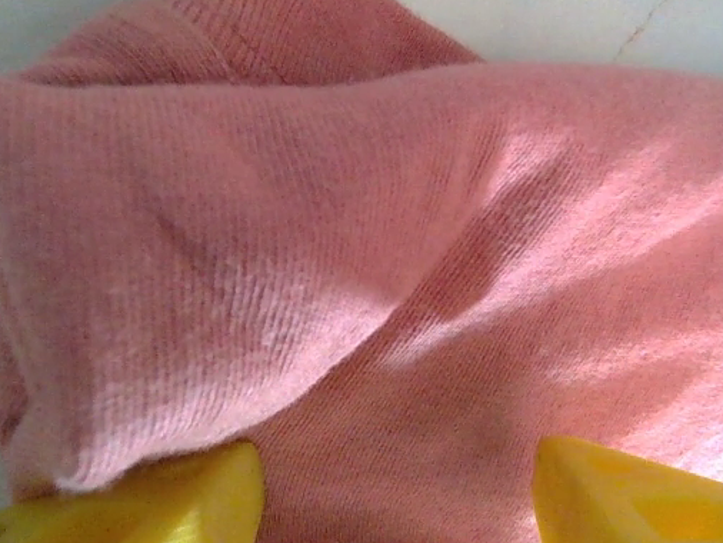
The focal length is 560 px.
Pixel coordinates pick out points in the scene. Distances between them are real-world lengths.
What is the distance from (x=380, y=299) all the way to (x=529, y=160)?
0.035 metres

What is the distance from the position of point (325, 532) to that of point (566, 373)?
0.185 feet

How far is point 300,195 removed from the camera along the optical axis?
7.2 cm

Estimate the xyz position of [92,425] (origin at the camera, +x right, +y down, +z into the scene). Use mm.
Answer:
(-29, 16, 61)

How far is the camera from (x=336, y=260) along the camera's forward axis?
74 mm

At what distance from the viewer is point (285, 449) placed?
9.4 centimetres

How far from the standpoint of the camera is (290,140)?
72 mm

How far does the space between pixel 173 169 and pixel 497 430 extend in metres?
0.081

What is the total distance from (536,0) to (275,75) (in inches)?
1.96

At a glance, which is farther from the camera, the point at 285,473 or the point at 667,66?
the point at 667,66

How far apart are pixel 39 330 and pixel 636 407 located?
119mm

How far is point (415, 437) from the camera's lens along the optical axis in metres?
0.107

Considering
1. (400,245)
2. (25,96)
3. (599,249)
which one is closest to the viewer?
(25,96)

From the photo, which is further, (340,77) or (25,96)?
(340,77)

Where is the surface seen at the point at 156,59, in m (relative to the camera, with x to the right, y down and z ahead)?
(-0.025, -0.026, 0.070)

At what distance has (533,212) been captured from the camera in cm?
9.6

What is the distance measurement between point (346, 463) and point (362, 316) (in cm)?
3.4

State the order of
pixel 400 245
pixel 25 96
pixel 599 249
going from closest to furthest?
pixel 25 96 < pixel 400 245 < pixel 599 249

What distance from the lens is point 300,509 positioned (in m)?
0.099

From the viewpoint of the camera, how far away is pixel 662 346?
0.125 m

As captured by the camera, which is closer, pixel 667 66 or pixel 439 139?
pixel 439 139

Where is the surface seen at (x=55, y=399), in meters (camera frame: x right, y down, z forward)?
(-0.033, 0.014, 0.061)

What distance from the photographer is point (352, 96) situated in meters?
0.077
